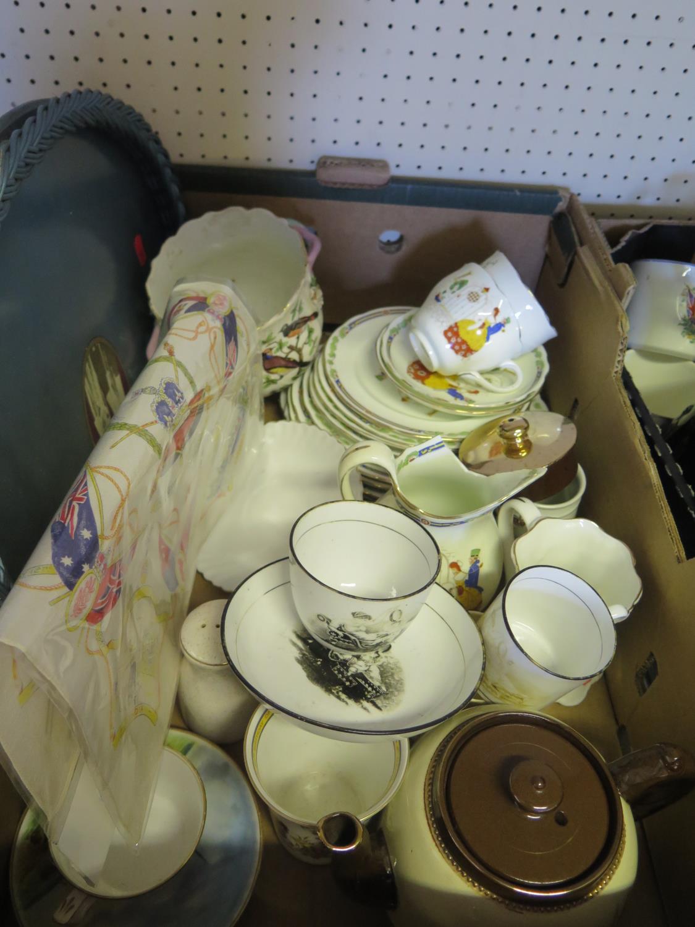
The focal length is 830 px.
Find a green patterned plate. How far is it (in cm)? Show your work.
Pixel: (376, 385)
Edge pixels: (333, 334), (445, 439)
Size in pixels = sqrt((445 - 333)^2 + (439 - 334)^2) = 154 px
True size: about 10.7 cm
Depth = focal length * true size / size in pixels = 830 * 10.7 / 154 = 57.7 cm
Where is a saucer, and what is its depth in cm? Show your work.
Pixel: (351, 678)
Edge pixels: (223, 641), (475, 686)
Size in pixels = sqrt((475 - 223)^2 + (686 - 641)^2) = 256 px
True size: about 13.2 cm
Depth = focal length * true size / size in pixels = 830 * 13.2 / 256 = 42.8 cm
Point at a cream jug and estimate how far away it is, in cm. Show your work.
Pixel: (446, 510)
Edge pixels: (377, 441), (501, 573)
Size in pixels = sqrt((501 - 377)^2 + (573 - 441)^2) = 181 px
True size: about 10.5 cm
Depth = focal length * true size / size in pixels = 830 * 10.5 / 181 = 48.1 cm
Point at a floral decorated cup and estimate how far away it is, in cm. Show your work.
Pixel: (570, 556)
Edge pixels: (511, 500), (629, 613)
Size in pixels = sqrt((629 - 511)^2 + (613 - 500)^2) = 163 px
True size: about 9.6 cm
Depth = focal length * true size / size in pixels = 830 * 9.6 / 163 = 48.9 cm
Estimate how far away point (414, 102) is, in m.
0.594
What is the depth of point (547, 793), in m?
0.370
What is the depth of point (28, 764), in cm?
33.3
